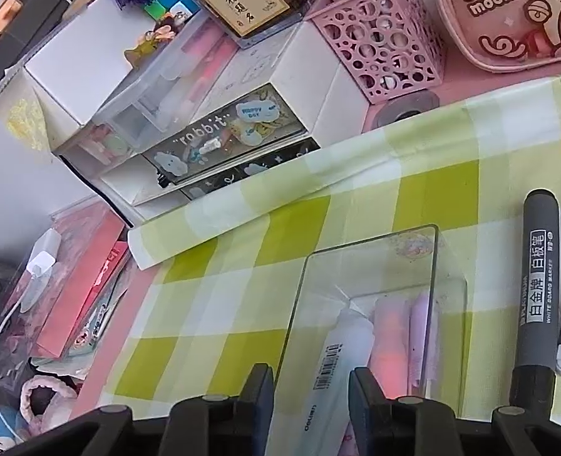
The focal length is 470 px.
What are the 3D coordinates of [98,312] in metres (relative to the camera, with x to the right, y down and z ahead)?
(-0.253, 0.112, 0.604)

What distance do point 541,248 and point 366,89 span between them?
0.748 ft

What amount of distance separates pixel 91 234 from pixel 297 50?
1.445 feet

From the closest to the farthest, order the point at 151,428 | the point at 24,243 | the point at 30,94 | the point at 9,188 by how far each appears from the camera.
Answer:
the point at 151,428
the point at 30,94
the point at 9,188
the point at 24,243

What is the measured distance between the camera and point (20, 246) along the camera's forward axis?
0.937 m

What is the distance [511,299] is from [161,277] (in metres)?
0.306

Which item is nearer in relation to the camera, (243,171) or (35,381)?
(243,171)

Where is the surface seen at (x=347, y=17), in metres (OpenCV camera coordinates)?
(0.048, -0.158, 0.322)

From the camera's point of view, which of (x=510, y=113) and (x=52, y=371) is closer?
(x=510, y=113)

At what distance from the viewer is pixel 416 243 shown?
198 mm

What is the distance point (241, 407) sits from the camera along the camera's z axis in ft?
0.326

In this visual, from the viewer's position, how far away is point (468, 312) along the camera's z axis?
0.672ft

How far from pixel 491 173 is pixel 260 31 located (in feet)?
0.703

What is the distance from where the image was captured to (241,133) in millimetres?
327

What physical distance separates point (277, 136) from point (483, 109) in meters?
0.138

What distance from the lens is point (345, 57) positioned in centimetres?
35.3

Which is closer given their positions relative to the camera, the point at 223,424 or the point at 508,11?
the point at 223,424

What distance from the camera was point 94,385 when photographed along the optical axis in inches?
14.71

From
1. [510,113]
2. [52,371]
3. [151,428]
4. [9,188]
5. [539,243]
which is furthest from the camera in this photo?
[9,188]

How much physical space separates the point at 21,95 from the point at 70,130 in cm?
4.9

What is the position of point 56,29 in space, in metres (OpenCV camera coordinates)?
(-0.170, -0.153, 0.302)

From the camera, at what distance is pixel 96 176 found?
410 millimetres

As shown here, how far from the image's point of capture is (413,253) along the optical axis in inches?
7.82
